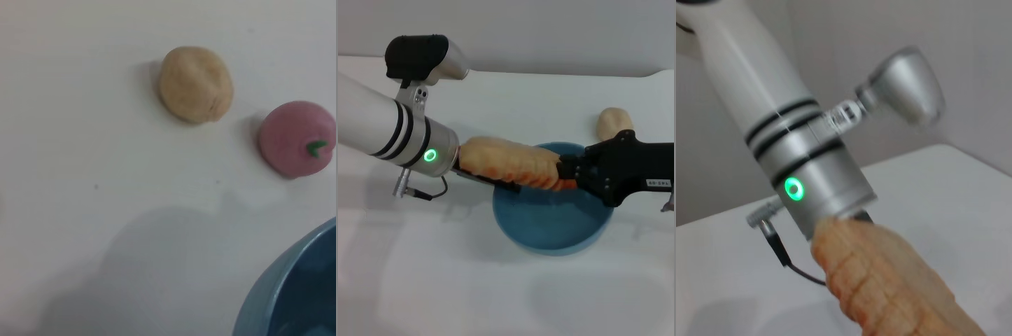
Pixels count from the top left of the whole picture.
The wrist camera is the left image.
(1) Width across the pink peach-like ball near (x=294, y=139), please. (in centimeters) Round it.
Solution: About 7 cm, judging by the image.
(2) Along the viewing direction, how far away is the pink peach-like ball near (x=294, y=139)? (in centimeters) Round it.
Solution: Roughly 36 cm.
